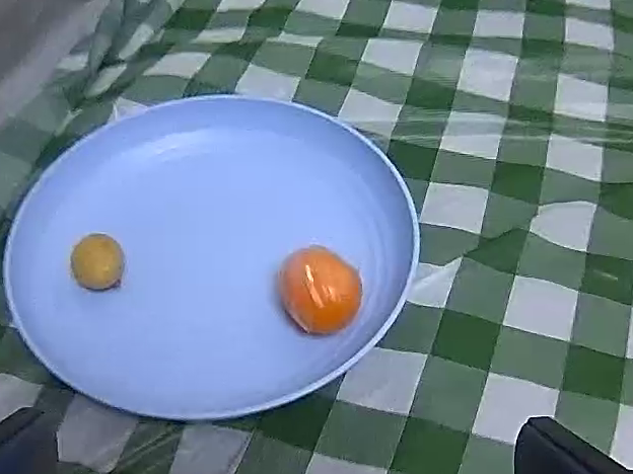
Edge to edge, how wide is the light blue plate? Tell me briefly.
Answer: 7.7 inches or so.
